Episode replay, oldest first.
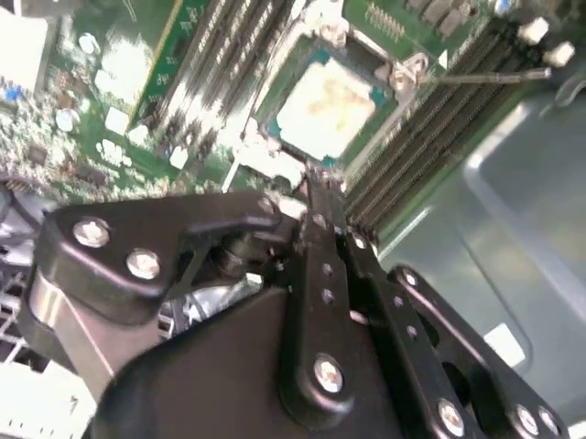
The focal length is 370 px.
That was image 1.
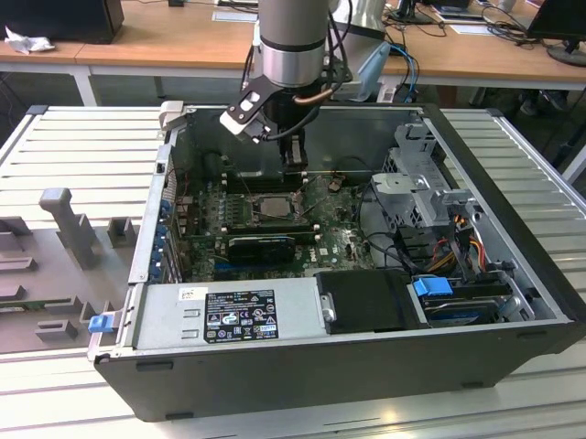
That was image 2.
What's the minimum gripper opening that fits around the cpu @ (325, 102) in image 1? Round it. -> 0.04 meters.
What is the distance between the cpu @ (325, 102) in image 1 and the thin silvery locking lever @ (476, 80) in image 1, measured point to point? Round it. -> 0.08 meters.
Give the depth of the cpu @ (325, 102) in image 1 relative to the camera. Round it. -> 0.19 meters.
